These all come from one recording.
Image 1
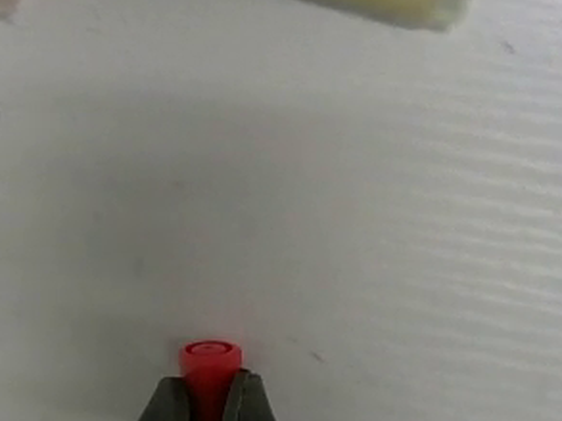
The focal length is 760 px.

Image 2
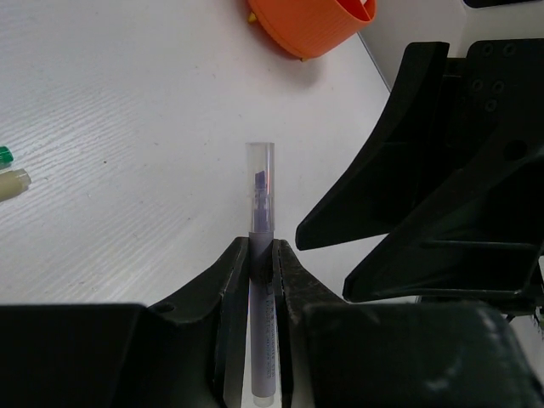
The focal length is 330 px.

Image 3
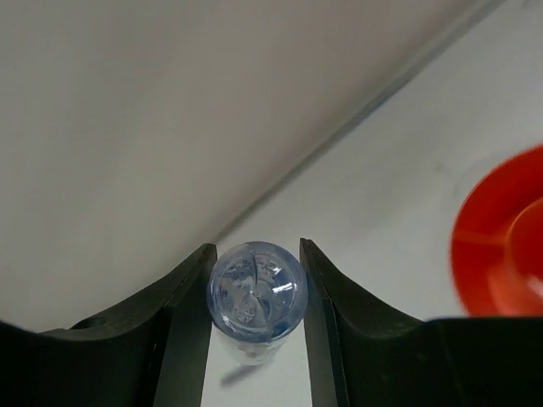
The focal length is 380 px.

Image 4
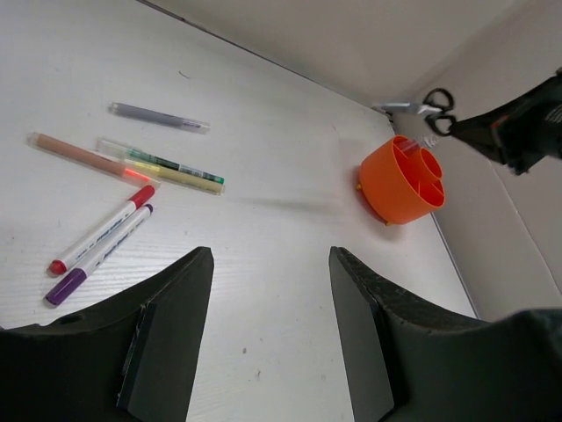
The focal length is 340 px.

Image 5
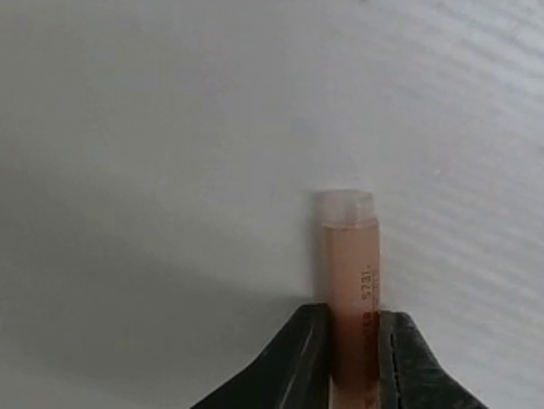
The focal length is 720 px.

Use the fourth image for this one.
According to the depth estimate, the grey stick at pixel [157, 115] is 40.3 cm from the camera.
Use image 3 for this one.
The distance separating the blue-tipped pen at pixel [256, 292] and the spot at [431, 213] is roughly 31.9 cm.
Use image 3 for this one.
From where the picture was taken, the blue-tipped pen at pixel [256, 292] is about 11.2 cm away.
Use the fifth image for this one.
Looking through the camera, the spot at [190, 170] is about 14.5 cm away.
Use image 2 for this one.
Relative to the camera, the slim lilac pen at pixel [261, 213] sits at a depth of 14.2 cm.
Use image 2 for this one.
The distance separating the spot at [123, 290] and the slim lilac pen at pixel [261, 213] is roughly 13.0 cm.
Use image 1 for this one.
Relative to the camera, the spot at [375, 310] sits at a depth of 14.9 cm.
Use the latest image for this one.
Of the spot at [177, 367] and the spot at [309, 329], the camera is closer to the spot at [309, 329].
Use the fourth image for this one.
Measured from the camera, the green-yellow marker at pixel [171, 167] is 38.3 cm away.
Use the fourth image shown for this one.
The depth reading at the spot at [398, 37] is 70.4 cm.
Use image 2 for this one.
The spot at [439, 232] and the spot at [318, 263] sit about 23.4 cm from each other.
